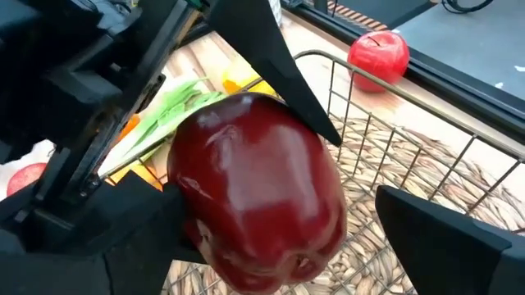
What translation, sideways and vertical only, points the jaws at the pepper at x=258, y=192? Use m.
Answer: Left by 0.011 meters, up by 0.008 meters.
